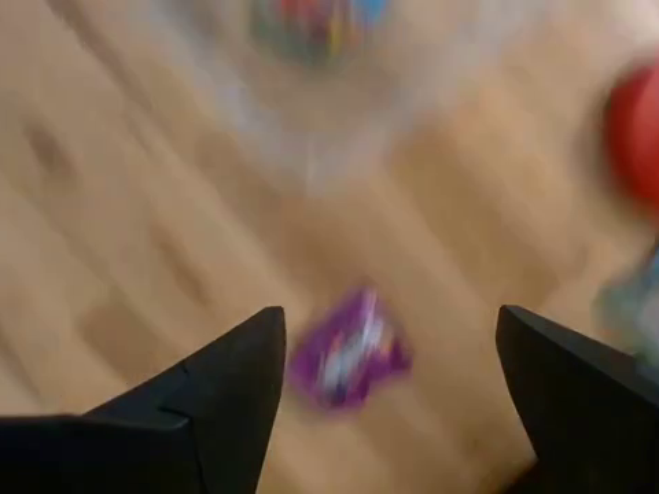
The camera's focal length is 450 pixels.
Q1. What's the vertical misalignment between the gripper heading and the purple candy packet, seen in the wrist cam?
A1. down: 14.1 cm

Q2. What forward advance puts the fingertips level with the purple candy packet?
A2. 19.5 cm

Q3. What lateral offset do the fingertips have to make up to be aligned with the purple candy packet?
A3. left: 1.4 cm

